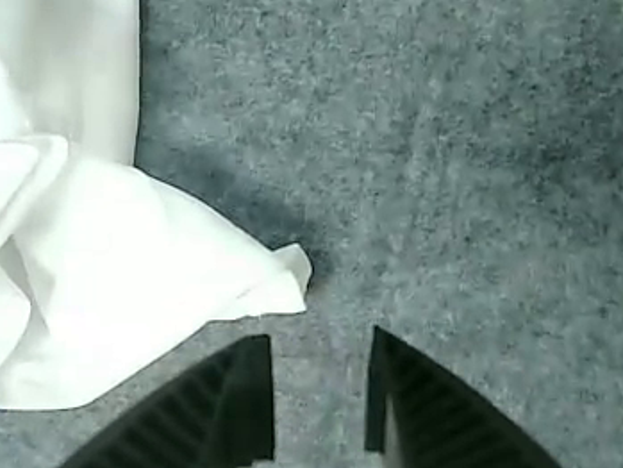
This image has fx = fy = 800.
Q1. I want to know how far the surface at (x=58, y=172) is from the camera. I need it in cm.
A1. I'd estimate 21.6 cm.

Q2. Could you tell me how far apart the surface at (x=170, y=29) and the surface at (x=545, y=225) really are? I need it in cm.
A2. My estimate is 12.8 cm.

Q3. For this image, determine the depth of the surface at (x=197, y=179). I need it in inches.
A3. 9.9 in.

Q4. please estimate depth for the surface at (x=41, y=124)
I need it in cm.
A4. Close to 19.7 cm.

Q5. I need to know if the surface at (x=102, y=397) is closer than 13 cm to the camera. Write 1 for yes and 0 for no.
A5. 0

